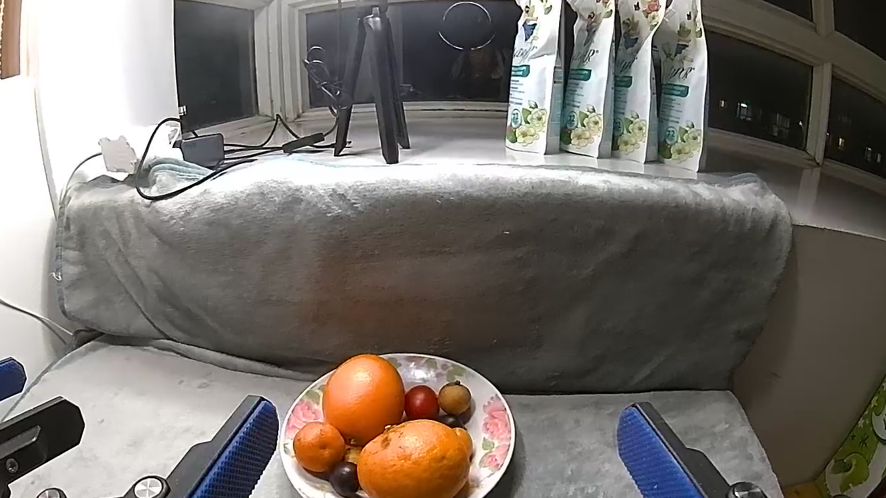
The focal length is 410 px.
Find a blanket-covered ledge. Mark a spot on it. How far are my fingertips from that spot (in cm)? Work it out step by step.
Where the fingertips would meet: pixel (448, 399), depth ≈ 12.9 cm
Blanket-covered ledge: pixel (421, 259), depth ≈ 32.4 cm
Forward = object depth - fingertip depth = 32.4 - 12.9 = 19.5 cm
Right of the fingertips ≈ -1.9 cm
Down from the fingertips ≈ -5.8 cm
Straight-line distance = sqrt(forward^2 + right^2 + down^2) = sqrt(19.5^2 + (-1.9)^2 + (-5.8)^2) = 20.4 cm
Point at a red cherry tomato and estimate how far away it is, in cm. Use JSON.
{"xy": [421, 402], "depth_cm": 32.5}
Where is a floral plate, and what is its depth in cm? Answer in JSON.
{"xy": [496, 445], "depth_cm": 28.8}
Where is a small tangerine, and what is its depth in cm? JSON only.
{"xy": [318, 447], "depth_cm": 26.0}
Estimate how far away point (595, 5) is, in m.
0.381
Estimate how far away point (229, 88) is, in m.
0.853
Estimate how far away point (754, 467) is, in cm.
25.1
